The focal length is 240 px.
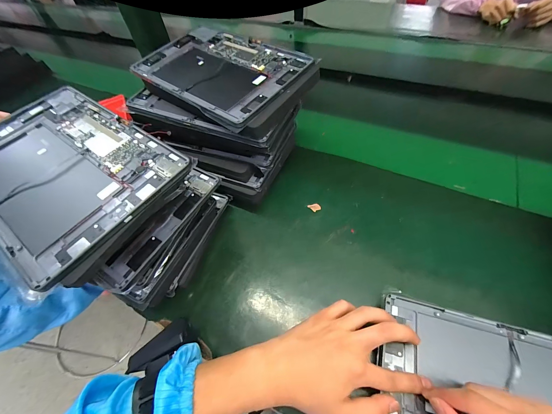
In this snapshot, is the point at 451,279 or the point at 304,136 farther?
the point at 304,136

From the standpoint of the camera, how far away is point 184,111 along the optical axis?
14.25 inches

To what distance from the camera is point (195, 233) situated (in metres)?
0.343

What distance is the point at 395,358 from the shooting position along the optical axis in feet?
0.846

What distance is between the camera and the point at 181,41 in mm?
422

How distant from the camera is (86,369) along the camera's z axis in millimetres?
951

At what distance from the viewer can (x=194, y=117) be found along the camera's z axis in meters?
0.359

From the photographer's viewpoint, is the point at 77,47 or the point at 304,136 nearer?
the point at 304,136

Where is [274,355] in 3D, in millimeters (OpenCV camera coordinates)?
(-2, 146, 236)

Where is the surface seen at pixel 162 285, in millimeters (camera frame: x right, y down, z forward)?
(-145, 100, 306)

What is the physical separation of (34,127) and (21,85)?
565 millimetres

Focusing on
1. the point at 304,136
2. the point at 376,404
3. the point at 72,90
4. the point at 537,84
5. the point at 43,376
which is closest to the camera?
the point at 376,404

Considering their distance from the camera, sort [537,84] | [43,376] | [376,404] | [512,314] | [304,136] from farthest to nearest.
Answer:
1. [43,376]
2. [537,84]
3. [304,136]
4. [512,314]
5. [376,404]

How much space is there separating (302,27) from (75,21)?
1.957 m

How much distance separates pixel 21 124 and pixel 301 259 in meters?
0.405

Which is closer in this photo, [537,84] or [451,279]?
[451,279]

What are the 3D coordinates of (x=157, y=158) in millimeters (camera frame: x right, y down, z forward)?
(-128, -53, 261)

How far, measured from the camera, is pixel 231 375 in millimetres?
229

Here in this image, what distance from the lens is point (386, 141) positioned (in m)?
0.498

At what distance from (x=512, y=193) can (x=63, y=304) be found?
3.231 ft

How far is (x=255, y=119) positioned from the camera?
0.301 metres

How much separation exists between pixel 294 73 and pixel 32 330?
83.4 centimetres

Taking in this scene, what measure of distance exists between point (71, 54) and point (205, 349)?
216.4cm
